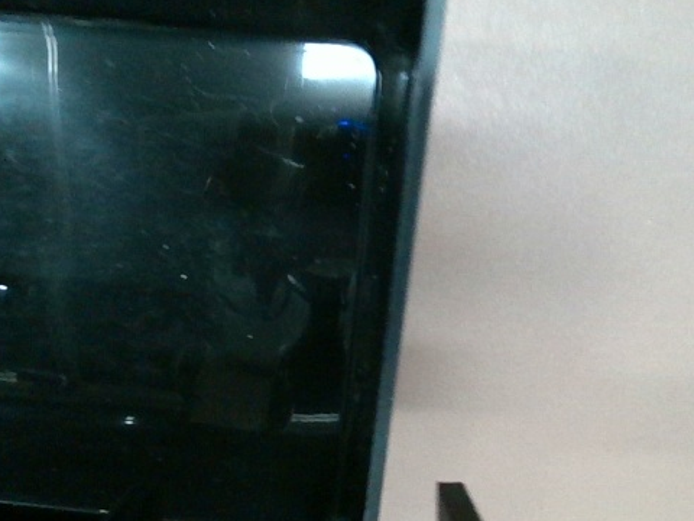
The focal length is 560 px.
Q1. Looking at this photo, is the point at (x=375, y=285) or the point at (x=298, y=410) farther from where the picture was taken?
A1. The point at (x=298, y=410)

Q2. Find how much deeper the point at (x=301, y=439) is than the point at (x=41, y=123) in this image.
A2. About 3.5 cm

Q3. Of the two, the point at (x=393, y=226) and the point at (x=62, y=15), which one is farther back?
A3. The point at (x=62, y=15)

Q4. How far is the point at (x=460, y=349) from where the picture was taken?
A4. About 23.2 cm

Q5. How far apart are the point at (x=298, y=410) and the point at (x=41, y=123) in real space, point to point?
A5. About 15.2 cm

